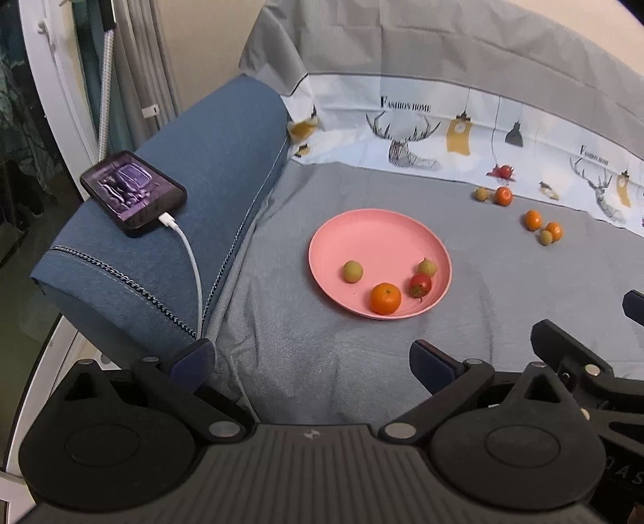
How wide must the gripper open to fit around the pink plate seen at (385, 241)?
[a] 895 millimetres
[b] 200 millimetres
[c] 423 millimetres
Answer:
b
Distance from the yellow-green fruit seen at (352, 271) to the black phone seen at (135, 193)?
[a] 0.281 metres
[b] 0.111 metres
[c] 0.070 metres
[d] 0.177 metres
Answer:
a
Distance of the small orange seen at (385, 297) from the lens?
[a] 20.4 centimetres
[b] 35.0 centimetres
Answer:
b
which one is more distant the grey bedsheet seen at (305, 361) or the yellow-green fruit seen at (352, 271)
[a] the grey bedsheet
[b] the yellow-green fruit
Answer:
b
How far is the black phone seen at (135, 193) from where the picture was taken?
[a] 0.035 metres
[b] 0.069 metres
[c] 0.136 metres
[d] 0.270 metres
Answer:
d
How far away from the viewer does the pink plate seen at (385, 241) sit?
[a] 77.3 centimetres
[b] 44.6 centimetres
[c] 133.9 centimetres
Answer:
b
